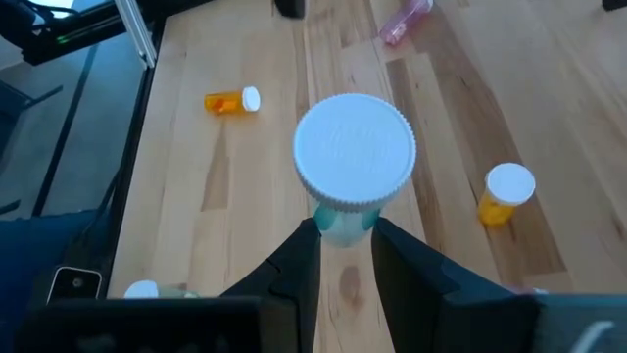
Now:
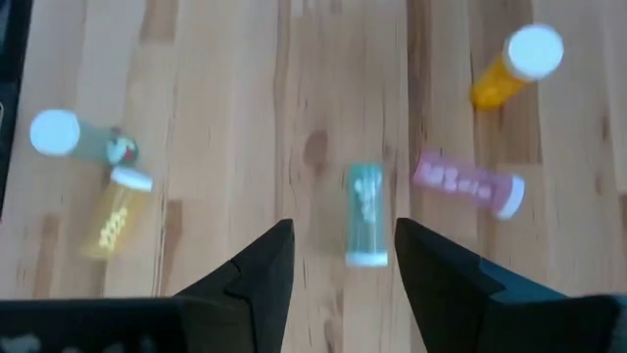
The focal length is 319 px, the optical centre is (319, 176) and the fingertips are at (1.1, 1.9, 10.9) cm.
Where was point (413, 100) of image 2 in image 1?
[428, 226]
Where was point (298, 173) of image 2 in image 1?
[337, 308]
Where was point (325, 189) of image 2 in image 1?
[364, 322]
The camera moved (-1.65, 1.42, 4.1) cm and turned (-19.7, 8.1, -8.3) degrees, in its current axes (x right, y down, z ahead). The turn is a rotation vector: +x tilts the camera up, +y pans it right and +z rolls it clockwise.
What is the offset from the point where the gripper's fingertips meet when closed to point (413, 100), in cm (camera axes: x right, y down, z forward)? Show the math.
Match in image 1: (428, 226)
Lens distortion: small
Corrected for the turn = (428, 226) rotated by (19.7, -8.1, 8.3) degrees = (379, 127)
Disparity in x = 379 − 413 = -34 px
Pixels from centre = 379 − 319 = 60 px
Depth = (focal length × move right − pixels from centre × move ahead) / disparity = (319 × (-1.65) − 60 × 4.1) / (-34) = (-526.35 − 246) / (-34) = -772.35 / (-34) = 22.7 cm
Right of the camera = (x − centre x) × depth / focal length = (413 − 319) × 22.7 / 319 = 6.7 cm
Down from the camera = (y − centre y) × depth / focal length = (100 − 176) × 22.7 / 319 = -5.4 cm
Offset = (right, down, depth) − fingertips = (6.7, -5.4, 22.7) − (1.1, 1.9, 10.9) = (5.6, -7.3, 11.8) cm
Would the fingertips close on that exact spot? no
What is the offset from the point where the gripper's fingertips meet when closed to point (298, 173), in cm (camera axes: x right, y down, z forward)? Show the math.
Match in image 1: (337, 308)
Lens distortion: small
Corrected for the turn = (337, 308) rotated by (19.7, -8.1, 8.3) degrees = (282, 190)
Disparity in y = 190 − 173 = 17 px
Pixels from centre = 190 − 176 = 14 px
Depth = (focal length × move down − pixels from centre × move ahead) / disparity = (319 × 1.42 − 14 × 4.1) / 17 = (452.98 − 57.4) / 17 = 395.58 / 17 = 23.3 cm
Right of the camera = (x − centre x) × depth / focal length = (298 − 319) × 23.3 / 319 = -1.5 cm
Down from the camera = (y − centre y) × depth / focal length = (173 − 176) × 23.3 / 319 = -0.2 cm
Offset = (right, down, depth) − fingertips = (-1.5, -0.2, 23.3) − (1.1, 1.9, 10.9) = (-2.6, -2.1, 12.4) cm
Would the fingertips close on that exact spot? no
